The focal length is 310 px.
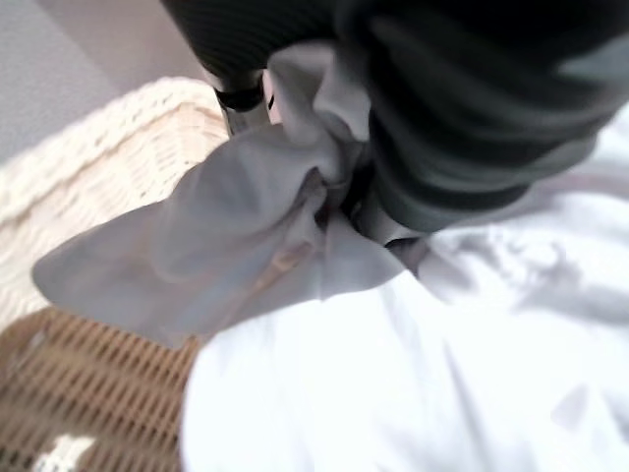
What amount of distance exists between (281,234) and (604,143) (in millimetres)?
108

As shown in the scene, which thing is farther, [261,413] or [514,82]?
[261,413]

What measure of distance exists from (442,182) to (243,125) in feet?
0.230

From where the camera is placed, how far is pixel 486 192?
71 millimetres

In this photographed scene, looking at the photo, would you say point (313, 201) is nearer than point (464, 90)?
No

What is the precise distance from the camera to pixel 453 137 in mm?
58

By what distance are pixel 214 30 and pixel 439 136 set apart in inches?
2.18

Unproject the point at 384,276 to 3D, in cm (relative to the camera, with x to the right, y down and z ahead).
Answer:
(1.7, 0.6, 8.4)

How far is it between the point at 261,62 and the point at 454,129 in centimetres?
5.4

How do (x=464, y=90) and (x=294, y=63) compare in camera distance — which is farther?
(x=294, y=63)

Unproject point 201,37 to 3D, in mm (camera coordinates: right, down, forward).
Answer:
(-28, -51, 72)

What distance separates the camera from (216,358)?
0.295 feet

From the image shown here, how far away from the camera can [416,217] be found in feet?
0.260

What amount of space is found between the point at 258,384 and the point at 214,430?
0.056 feet

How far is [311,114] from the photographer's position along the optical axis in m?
0.084

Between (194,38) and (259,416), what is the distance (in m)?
0.100

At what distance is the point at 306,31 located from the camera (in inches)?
2.62

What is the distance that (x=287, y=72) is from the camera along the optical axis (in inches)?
3.06

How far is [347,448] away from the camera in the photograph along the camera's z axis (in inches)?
3.48

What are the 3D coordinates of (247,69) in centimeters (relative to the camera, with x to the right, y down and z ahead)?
(-2.0, -5.1, 8.5)

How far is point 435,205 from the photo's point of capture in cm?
7.4
